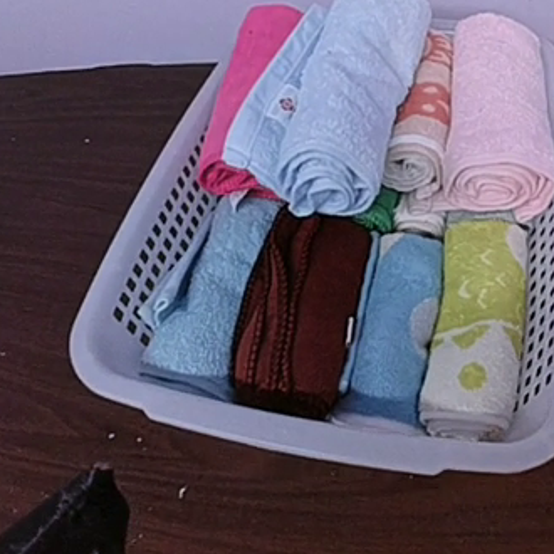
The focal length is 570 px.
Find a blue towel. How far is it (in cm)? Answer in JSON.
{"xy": [405, 292], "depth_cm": 32.9}
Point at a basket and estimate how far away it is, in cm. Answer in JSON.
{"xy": [167, 214], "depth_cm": 35.4}
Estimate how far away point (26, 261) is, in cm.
44.9
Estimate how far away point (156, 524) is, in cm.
29.9
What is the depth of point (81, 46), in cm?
63.2
